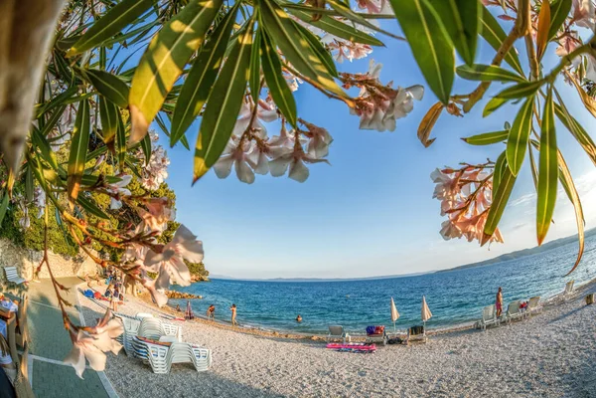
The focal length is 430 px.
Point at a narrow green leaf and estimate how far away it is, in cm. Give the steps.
Pixel: (223, 105)
Opposite edges: (195, 181), (252, 22)
Size in pixels = √((252 − 195)² + (181 − 22)²) = 169 px
Real size ≈ 14.0 cm
Depth = focal length × real size ÷ size in pixels = 430 × 14.0 ÷ 169 = 35.6 cm
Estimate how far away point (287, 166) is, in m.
0.439
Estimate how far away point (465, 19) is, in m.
0.277
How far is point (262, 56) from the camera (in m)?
0.385
